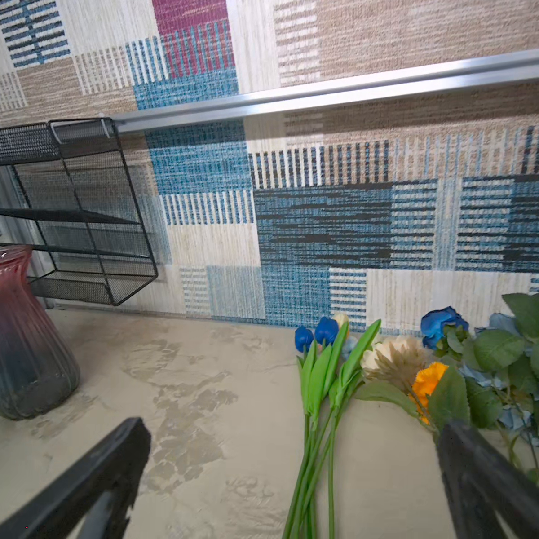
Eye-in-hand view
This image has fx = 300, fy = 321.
If the tulip stems seen at (313, 477) were slid straight toward the small orange flower seen at (426, 380), would it move right or left across the image?
Answer:
right
Suppose the small orange flower seen at (426, 380) is centered in the frame; which way should the camera turn to center the tulip stems seen at (313, 477) instead, left or right?
Answer:
left
